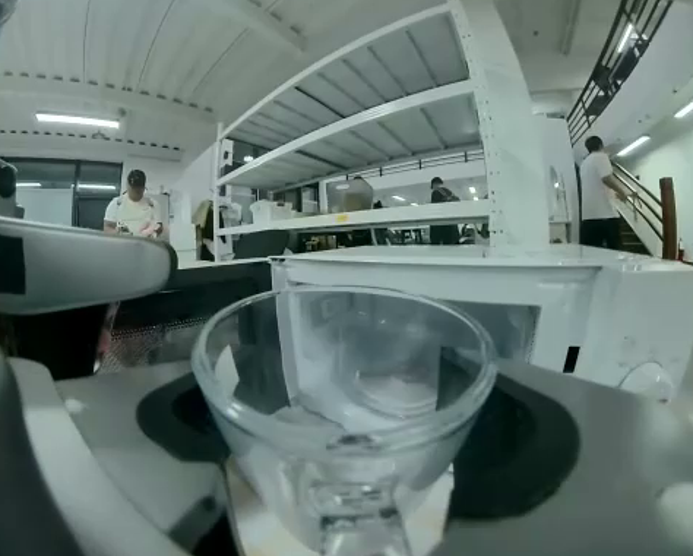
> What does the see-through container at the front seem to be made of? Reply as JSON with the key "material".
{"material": "clear glass or plastic"}
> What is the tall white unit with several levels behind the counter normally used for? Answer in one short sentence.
It is a shelving unit used for storing things.
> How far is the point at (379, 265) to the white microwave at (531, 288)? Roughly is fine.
13 centimeters
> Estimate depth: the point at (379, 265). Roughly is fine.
21 centimeters
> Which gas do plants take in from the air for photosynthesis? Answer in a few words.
Carbon dioxide
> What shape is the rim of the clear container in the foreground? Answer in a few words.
Round, like an oval here
